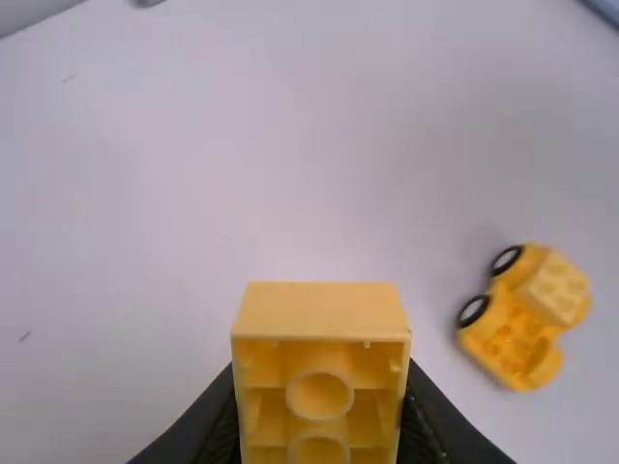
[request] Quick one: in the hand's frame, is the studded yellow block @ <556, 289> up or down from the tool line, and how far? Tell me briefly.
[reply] You'd move 60 millimeters down.
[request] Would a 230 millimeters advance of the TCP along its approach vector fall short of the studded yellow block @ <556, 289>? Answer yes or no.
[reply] No.
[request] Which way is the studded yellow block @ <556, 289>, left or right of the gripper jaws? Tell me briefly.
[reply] Right!
